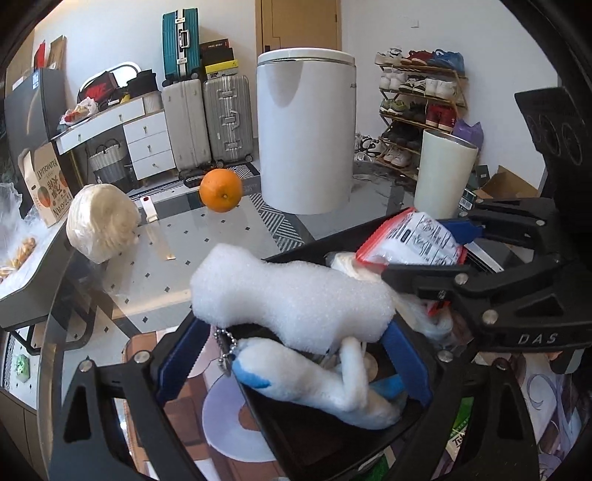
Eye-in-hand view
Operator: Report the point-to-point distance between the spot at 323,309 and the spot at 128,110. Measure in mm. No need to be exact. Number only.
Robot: 1833
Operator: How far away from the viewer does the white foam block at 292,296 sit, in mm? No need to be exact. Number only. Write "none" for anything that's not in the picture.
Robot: 90
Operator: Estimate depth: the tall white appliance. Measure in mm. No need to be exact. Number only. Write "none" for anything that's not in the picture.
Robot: 245
